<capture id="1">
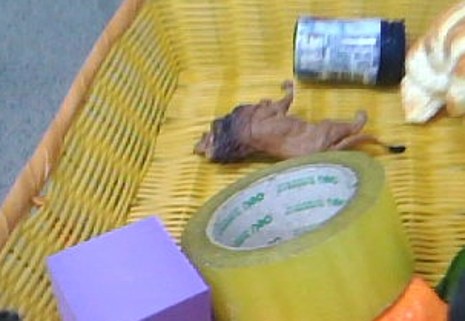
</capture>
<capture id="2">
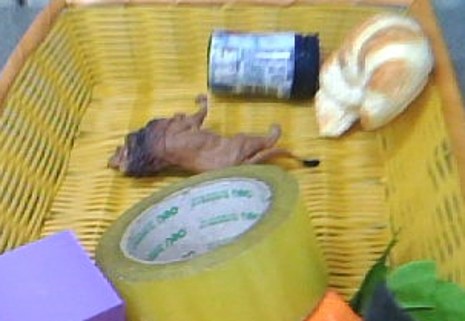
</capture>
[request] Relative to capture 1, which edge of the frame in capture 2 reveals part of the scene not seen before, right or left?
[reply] Right.
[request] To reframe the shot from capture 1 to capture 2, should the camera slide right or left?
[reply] Right.
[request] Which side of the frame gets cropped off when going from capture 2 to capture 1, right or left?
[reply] Right.
